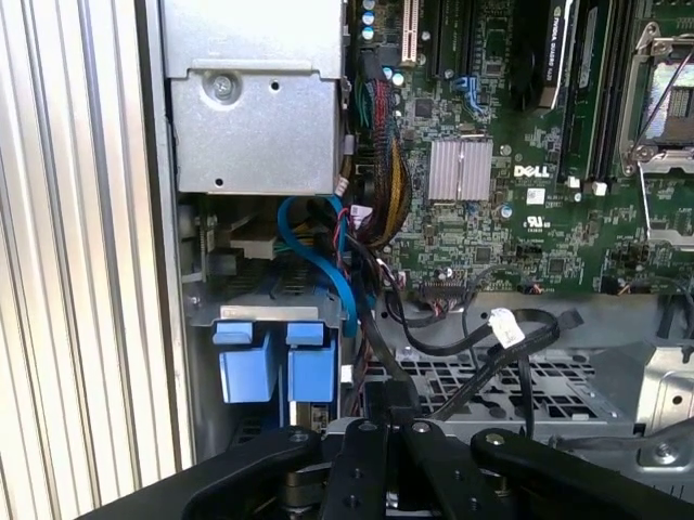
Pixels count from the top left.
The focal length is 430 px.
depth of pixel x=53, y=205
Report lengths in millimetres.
That's 339 mm.
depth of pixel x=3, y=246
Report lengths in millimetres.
That's 345 mm.
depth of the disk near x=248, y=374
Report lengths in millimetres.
That's 199 mm.
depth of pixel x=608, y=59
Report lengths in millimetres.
That's 278 mm.
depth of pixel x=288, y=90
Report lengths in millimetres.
That's 162 mm.
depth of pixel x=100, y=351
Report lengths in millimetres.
That's 368 mm.
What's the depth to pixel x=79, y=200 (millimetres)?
339 mm from the camera.
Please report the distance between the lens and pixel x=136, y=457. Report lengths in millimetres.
Pixel x=136, y=457 sits about 393 mm away.
